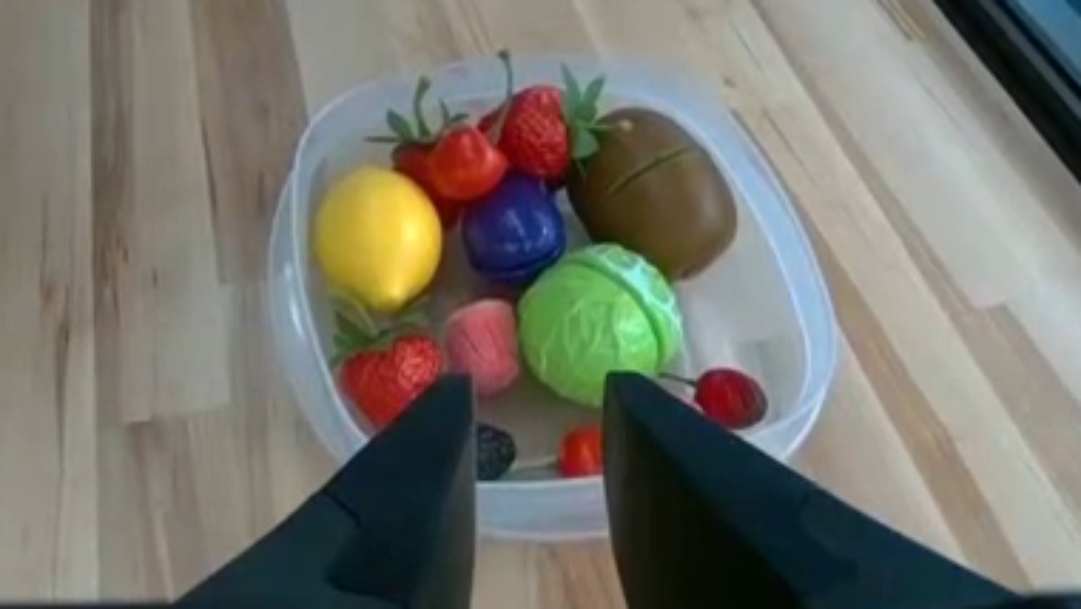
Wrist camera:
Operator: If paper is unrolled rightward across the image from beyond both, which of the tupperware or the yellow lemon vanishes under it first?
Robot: the yellow lemon
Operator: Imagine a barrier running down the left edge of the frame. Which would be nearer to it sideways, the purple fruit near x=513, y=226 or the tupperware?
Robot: the purple fruit
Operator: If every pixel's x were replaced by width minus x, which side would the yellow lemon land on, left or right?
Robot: right
